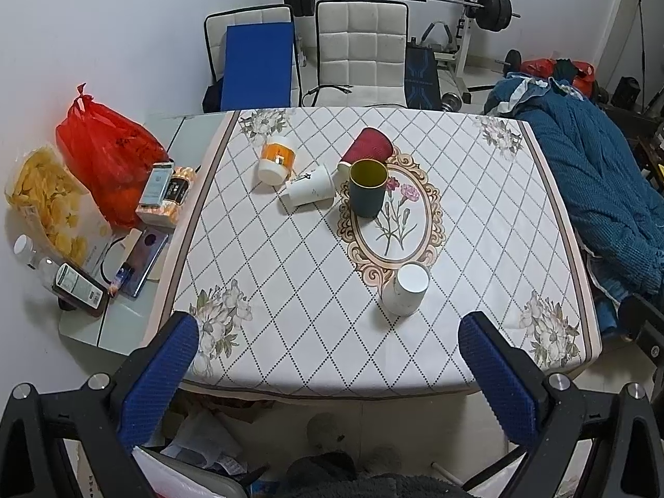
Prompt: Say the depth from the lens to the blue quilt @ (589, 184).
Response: 43.0 inches

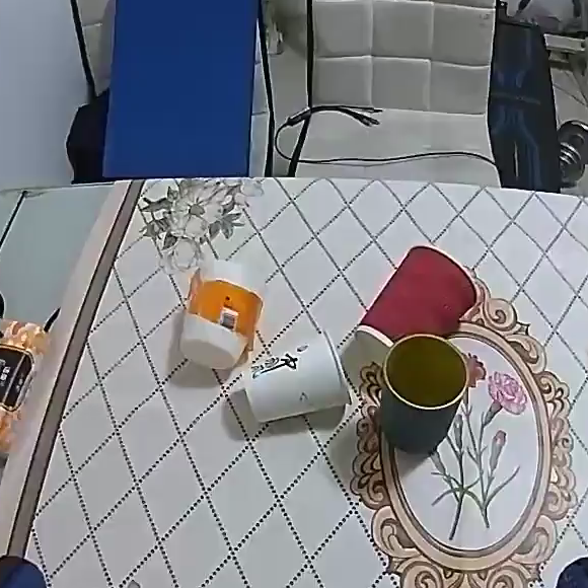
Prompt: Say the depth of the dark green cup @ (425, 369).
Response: 20.7 inches

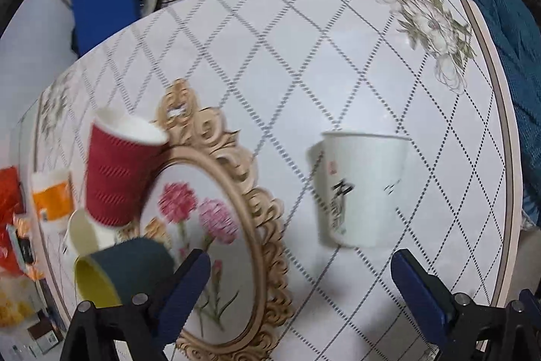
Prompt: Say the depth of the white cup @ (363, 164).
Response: 6.1 inches

